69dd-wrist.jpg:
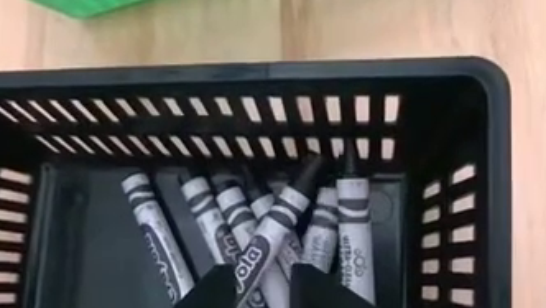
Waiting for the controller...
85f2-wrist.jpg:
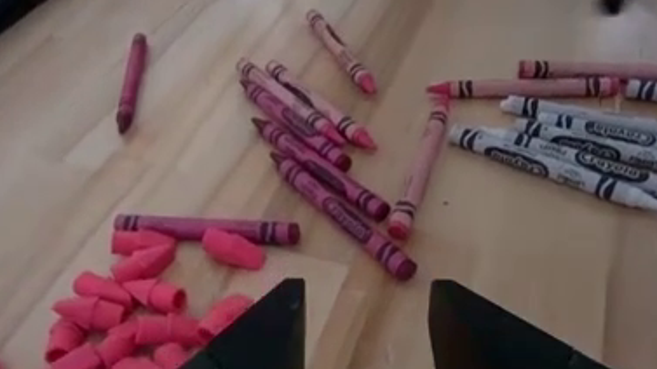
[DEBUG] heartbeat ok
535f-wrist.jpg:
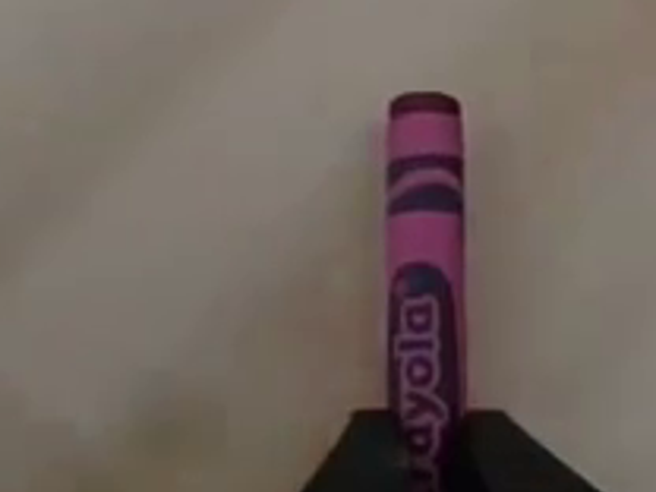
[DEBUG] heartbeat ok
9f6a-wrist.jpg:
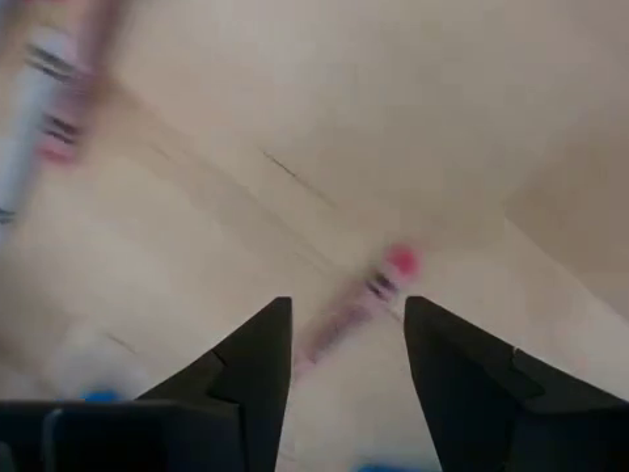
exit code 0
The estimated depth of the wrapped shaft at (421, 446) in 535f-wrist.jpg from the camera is 98 millimeters.
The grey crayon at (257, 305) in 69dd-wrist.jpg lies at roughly 148 millimeters from the camera.
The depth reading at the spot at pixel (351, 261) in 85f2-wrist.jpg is 222 millimeters.
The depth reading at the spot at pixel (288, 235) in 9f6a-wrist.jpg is 136 millimeters.
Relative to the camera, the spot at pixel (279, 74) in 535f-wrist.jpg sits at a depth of 118 millimeters.
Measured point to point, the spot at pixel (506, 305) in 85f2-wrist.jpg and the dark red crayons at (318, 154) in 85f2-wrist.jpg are 108 millimeters apart.
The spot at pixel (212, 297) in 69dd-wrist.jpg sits 85 millimeters from the camera.
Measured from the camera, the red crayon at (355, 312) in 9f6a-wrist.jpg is 141 millimeters away.
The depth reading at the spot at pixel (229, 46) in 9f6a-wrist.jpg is 120 millimeters.
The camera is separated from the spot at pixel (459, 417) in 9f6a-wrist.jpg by 77 millimeters.
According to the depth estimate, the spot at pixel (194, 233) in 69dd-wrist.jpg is 168 millimeters from the camera.
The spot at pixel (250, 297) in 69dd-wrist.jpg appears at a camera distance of 149 millimeters.
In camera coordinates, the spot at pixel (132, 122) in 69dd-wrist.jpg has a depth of 147 millimeters.
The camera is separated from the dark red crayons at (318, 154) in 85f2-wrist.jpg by 262 millimeters.
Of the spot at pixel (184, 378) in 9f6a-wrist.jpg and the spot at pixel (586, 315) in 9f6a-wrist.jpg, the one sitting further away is the spot at pixel (586, 315) in 9f6a-wrist.jpg.
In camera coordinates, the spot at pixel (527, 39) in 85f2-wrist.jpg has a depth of 322 millimeters.
